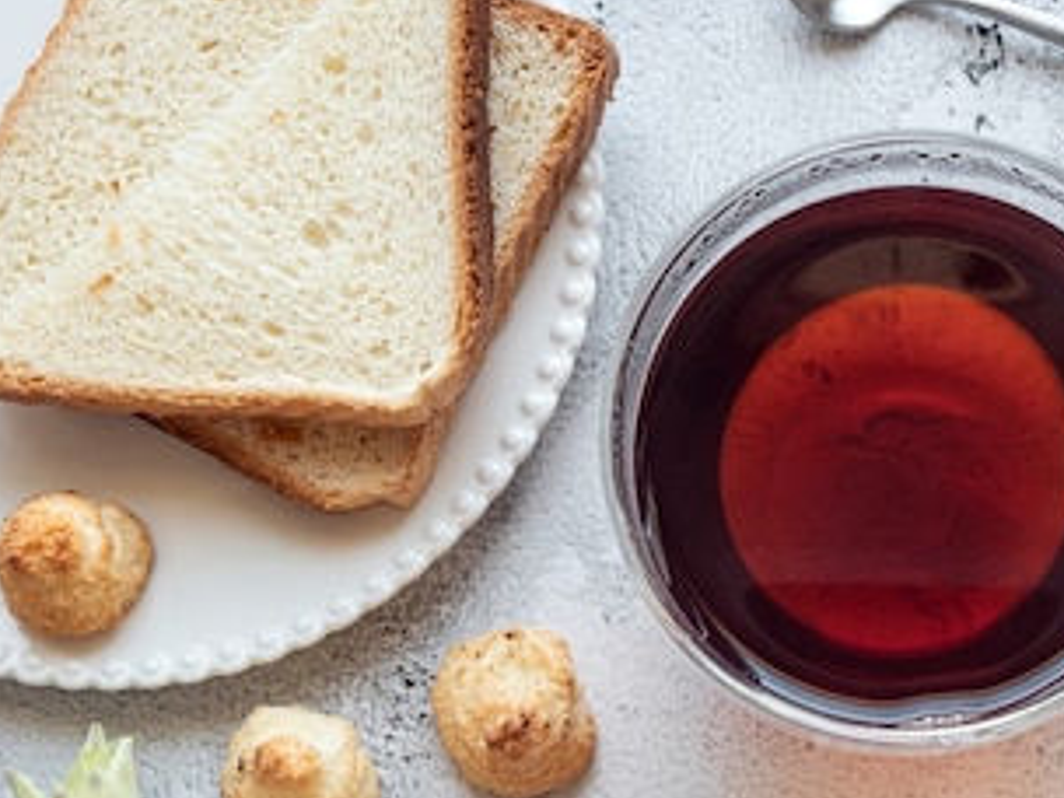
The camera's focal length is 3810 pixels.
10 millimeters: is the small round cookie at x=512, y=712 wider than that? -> Yes.
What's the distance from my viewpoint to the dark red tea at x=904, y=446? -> 717 millimeters.
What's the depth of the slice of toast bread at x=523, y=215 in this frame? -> 744 millimeters.
